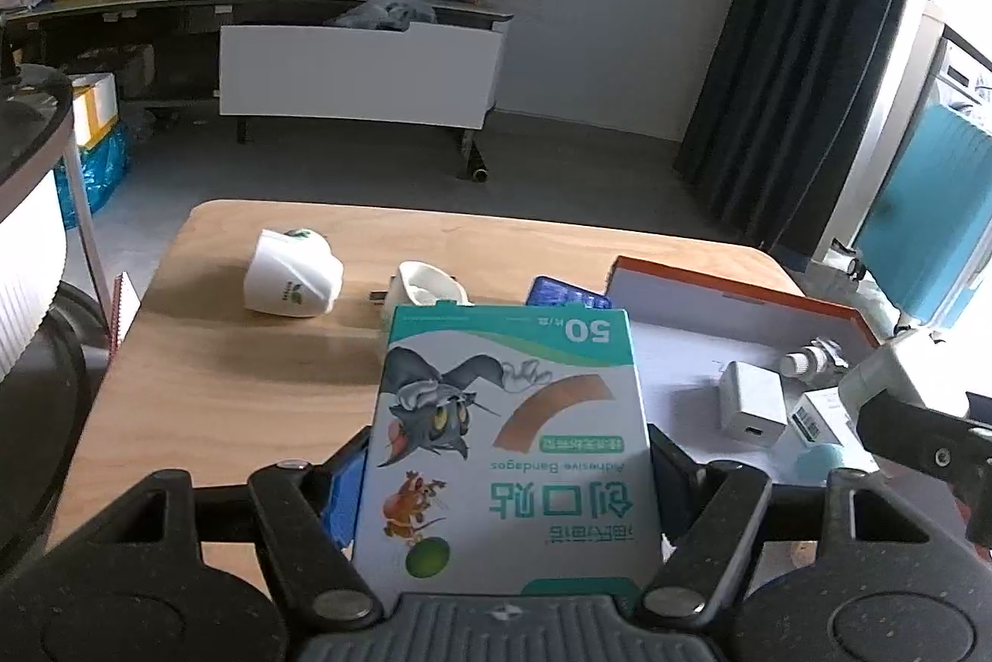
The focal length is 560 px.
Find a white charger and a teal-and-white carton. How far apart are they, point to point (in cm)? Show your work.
White charger: pixel (753, 414), depth: about 31.5 cm
Teal-and-white carton: pixel (506, 476), depth: about 11.8 cm
Difference in the image plane: about 15.1 cm
Depth difference = 31.5 - 11.8 = 19.7 cm
Distance = sqrt(difference in the image plane^2 + depth difference^2) = sqrt(15.1^2 + 19.7^2) = 24.8 cm
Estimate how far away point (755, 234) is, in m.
1.330
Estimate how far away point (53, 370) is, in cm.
63.6
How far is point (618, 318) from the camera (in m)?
0.151
